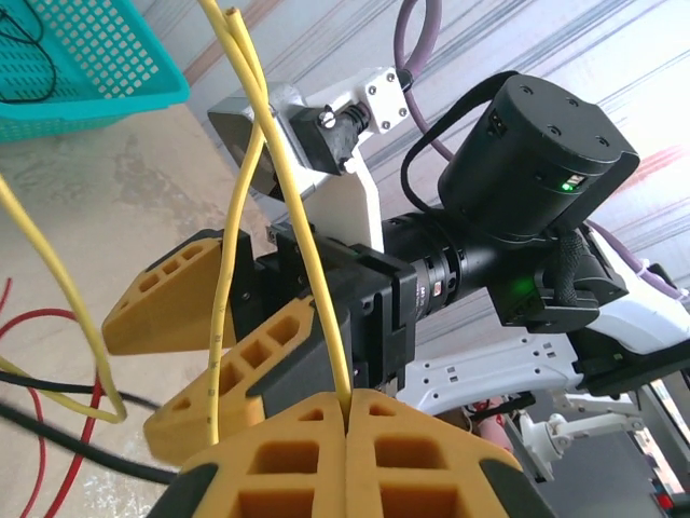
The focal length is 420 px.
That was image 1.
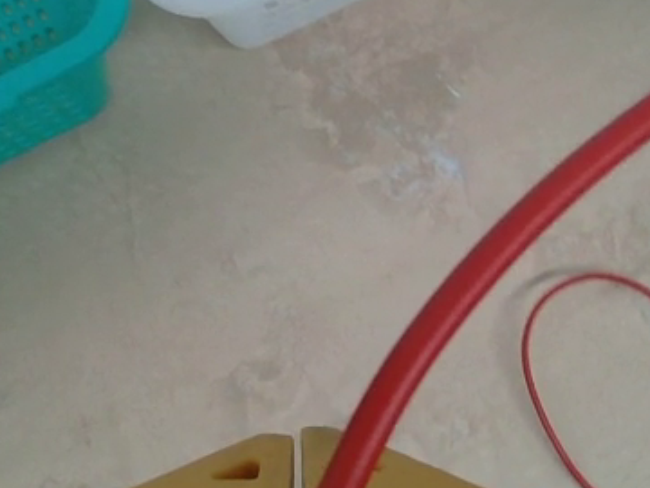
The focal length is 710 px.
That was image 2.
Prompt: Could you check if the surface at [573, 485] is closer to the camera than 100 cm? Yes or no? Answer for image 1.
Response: No

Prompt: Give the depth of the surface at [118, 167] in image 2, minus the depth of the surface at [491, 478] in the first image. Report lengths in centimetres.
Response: 32.0 cm

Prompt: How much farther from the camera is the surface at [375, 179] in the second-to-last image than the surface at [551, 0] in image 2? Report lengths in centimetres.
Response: 32.7 cm

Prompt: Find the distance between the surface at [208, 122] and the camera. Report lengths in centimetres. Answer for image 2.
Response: 38.3 cm

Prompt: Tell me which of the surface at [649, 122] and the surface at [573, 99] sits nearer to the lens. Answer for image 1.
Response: The surface at [573, 99]

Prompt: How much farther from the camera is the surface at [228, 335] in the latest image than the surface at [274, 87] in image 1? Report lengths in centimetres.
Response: 20.5 cm

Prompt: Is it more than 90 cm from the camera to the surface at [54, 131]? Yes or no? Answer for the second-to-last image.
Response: No

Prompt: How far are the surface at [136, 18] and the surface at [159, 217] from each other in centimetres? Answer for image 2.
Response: 12.4 cm

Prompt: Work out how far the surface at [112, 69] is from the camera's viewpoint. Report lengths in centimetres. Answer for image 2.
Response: 39.2 cm

